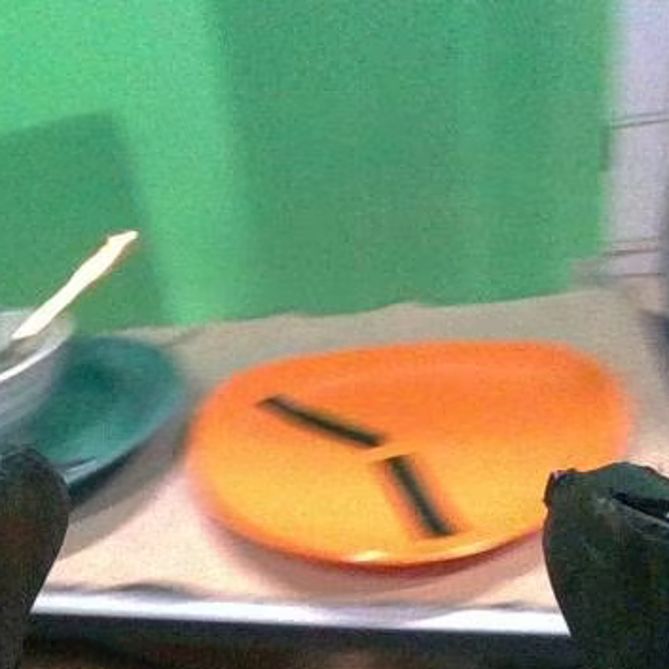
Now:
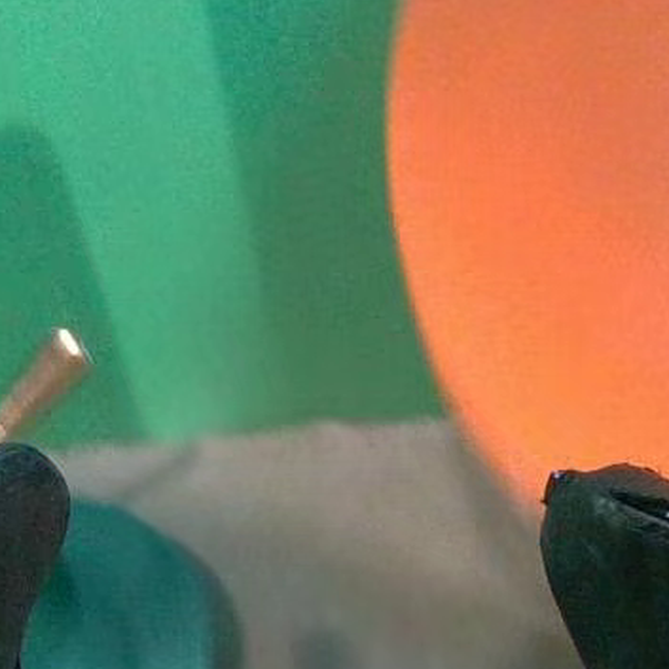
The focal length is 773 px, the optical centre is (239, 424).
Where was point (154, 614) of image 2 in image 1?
[157, 390]
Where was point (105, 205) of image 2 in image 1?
[150, 165]
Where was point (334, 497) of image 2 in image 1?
[280, 352]
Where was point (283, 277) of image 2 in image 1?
[260, 214]
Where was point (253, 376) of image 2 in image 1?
[241, 281]
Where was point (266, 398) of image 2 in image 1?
[249, 297]
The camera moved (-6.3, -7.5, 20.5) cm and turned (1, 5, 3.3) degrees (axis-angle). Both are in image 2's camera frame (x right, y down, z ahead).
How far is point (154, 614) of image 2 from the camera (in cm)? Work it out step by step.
Match in image 1: (157, 390)
Lens distortion: small
Corrected for the turn = (157, 390) rotated by (-1, -5, -3.3) degrees = (87, 410)
Parallax in y = 410 − 614 = -204 px
Pixels from centre = 410 − 424 = -14 px
Depth = (focal length × move down − pixels from centre × move ahead) / parallax = (773 × (-7.5) − (-14) × 20.5) / (-204) = (-5797.5 − (-287)) / (-204) = -5510.5 / (-204) = 27.0 cm
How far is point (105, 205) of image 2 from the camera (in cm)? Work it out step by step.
Match in image 1: (150, 165)
Lens distortion: small
Corrected for the turn = (150, 165) rotated by (-1, -5, -3.3) degrees = (67, 184)
Parallax in x = 67 − 105 = -38 px
Pixels from centre = 67 − 239 = -172 px
Depth = (focal length × move right − pixels from centre × move ahead) / parallax = (773 × (-6.3) − (-172) × 20.5) / (-38) = (-4869.9 − (-3526)) / (-38) = -1343.9 / (-38) = 35.4 cm
